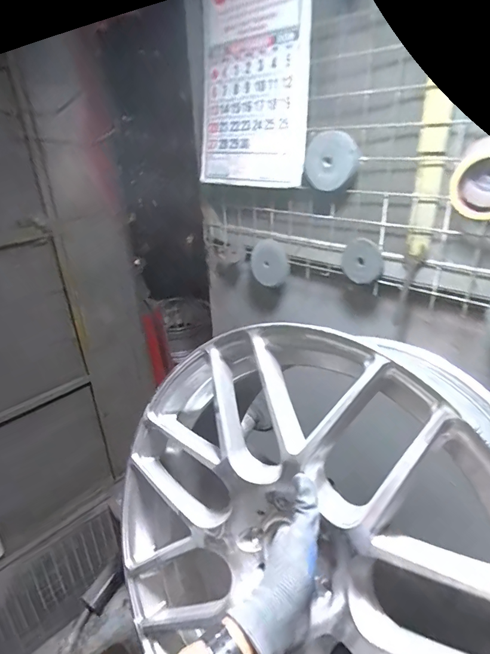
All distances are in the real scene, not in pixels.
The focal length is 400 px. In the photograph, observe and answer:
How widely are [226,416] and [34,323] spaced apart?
1.101 meters

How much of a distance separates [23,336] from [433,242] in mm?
1278

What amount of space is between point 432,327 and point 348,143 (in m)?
0.368

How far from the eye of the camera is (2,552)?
1369 mm

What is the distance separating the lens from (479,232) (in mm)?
603

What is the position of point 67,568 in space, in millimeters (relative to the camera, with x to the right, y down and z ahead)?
(-611, 834, 1364)

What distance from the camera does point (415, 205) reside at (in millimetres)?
659

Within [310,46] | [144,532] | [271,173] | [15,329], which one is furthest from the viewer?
[15,329]

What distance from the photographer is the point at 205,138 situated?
92.8 cm

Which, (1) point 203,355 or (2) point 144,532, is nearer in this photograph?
(1) point 203,355

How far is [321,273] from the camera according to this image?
2.729ft

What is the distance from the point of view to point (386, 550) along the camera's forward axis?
1.183 ft

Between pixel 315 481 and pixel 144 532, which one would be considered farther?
pixel 144 532

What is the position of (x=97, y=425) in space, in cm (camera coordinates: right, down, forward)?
(-60.1, 40.1, 161.4)

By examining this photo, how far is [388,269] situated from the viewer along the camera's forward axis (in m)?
0.724

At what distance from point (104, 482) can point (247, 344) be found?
1411mm

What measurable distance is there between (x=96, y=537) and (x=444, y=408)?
4.847 feet

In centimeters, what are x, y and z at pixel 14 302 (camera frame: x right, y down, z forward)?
(-72.5, -7.8, 124.2)

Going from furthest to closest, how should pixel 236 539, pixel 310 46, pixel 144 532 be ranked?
1. pixel 310 46
2. pixel 144 532
3. pixel 236 539

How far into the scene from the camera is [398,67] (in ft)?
1.971

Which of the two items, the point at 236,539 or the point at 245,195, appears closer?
the point at 236,539

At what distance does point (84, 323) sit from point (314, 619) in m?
1.320

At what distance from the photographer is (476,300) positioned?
62.7 cm
